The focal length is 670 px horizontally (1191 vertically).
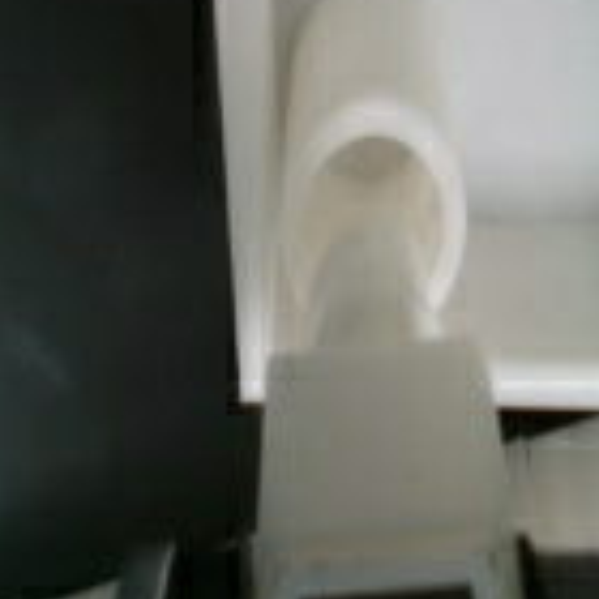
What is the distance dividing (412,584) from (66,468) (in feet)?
0.49

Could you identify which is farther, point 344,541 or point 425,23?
point 425,23

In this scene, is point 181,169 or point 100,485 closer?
point 181,169

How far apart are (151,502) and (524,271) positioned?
0.12m

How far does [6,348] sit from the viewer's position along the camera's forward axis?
179mm

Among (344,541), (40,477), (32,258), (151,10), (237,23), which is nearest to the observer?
(344,541)

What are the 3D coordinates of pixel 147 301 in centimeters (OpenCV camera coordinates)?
(-3.8, 0.0, 17.1)

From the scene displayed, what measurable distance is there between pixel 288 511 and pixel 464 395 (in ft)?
0.07

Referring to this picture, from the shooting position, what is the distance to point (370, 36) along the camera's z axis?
4.61 inches

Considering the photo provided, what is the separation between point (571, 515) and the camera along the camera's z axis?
0.17 metres

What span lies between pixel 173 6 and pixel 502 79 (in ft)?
0.22

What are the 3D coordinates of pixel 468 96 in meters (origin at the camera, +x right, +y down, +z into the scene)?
(0.035, -0.024, 0.139)

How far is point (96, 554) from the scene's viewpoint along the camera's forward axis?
0.704 ft

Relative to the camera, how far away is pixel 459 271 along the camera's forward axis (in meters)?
0.14

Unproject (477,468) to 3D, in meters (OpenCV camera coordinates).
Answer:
(0.020, 0.010, 0.074)

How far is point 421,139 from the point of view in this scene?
0.11m

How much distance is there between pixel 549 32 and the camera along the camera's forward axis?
132 millimetres

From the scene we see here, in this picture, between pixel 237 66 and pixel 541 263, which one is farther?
pixel 541 263

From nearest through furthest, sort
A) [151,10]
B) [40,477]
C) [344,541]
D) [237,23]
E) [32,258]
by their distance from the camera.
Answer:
[344,541]
[237,23]
[151,10]
[32,258]
[40,477]

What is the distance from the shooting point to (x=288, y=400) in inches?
3.13

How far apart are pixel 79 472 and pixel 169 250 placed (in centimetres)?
5.8

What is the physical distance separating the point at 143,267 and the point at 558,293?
96 mm

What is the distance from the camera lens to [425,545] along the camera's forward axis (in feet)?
0.23
